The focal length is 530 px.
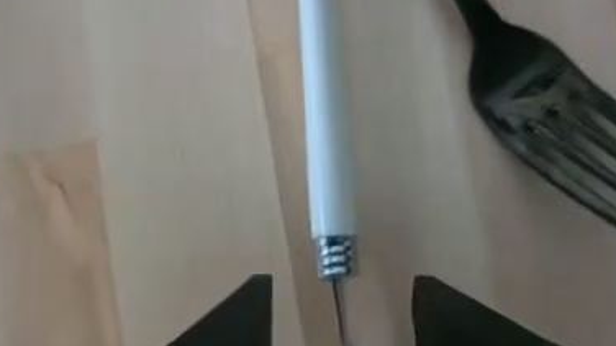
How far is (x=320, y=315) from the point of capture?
0.126 m

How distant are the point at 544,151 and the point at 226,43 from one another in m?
0.083

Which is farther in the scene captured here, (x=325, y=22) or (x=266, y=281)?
(x=325, y=22)

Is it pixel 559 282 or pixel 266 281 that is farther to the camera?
pixel 559 282

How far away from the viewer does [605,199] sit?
0.128 meters

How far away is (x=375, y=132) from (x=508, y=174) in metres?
0.034

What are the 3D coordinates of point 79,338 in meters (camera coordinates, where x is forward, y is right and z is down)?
(0.126, -0.056, 0.041)

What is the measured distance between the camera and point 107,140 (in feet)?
0.439

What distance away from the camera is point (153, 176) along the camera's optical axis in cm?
13.2

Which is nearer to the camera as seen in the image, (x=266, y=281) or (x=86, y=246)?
(x=266, y=281)

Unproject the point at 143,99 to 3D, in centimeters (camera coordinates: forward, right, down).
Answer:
(13.5, -4.2, -1.9)

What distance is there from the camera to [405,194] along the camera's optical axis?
13.0cm

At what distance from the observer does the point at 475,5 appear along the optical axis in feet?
0.435

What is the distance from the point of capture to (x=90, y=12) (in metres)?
0.139

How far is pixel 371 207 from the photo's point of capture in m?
0.130

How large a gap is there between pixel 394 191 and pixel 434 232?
1.4 centimetres

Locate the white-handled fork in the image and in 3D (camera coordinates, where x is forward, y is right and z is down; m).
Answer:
(318,86), at (0.126, 0.002, -0.020)

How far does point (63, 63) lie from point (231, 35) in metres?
0.044
